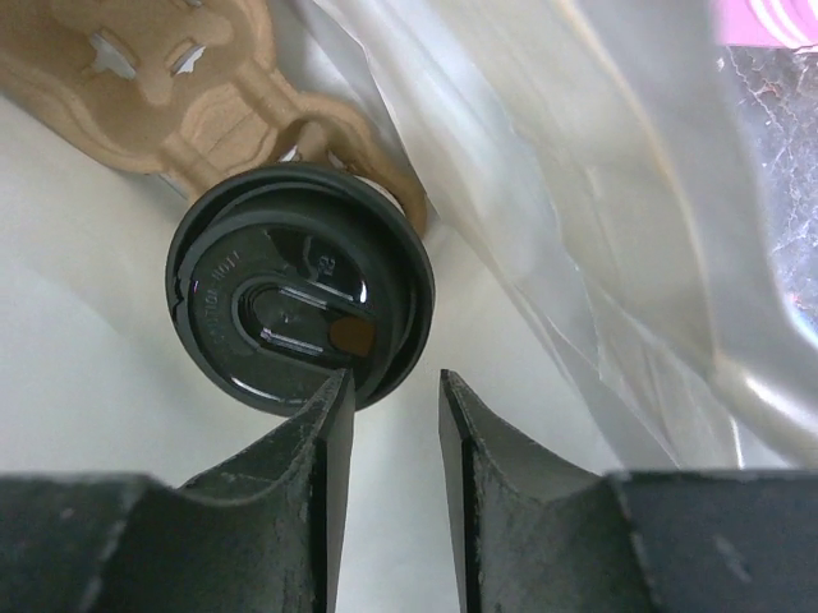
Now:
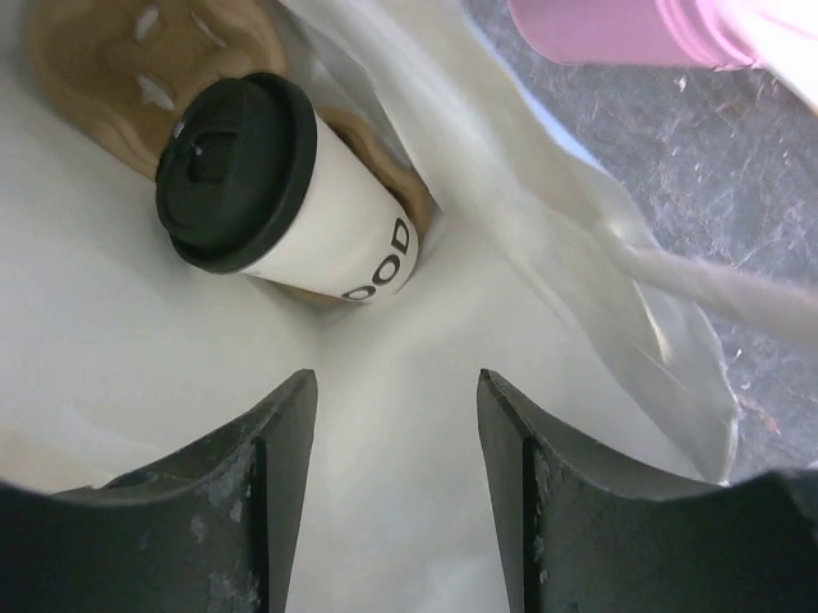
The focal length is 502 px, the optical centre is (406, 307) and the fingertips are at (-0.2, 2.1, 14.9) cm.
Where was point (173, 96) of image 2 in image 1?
[135, 64]
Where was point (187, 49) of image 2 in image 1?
[154, 6]
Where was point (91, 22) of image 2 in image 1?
out of view
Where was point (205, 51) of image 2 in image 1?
[176, 12]
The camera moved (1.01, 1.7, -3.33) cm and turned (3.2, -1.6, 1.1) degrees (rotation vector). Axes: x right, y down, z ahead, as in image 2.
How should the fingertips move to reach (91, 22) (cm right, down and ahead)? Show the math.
Match in image 1: out of view, so can't triangulate
Depth by eye: about 23.7 cm
Right of the camera: about -15.1 cm
Down from the camera: about -13.7 cm
Offset = (right, down, depth) - fingertips = (-15.1, -13.7, 23.7) - (-0.2, 2.1, 14.9) = (-14.9, -15.8, 8.8) cm
Between the fingers? no
